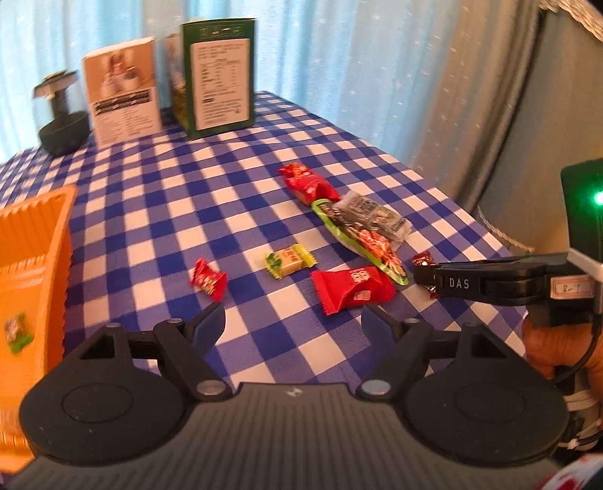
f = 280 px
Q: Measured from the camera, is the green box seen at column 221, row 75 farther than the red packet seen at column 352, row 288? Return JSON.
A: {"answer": true}
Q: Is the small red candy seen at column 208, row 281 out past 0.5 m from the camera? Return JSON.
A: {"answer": false}
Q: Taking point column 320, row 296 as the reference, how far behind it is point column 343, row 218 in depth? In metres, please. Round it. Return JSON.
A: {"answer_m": 0.04}
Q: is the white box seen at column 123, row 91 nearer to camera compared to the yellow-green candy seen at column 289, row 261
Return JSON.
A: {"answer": false}
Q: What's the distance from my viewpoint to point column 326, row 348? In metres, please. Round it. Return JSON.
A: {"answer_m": 0.21}
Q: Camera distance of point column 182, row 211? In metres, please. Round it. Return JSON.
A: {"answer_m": 0.31}
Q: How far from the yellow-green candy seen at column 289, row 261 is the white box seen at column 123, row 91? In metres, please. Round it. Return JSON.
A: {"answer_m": 0.43}
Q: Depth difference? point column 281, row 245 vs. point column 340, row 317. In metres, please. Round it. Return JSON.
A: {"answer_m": 0.06}
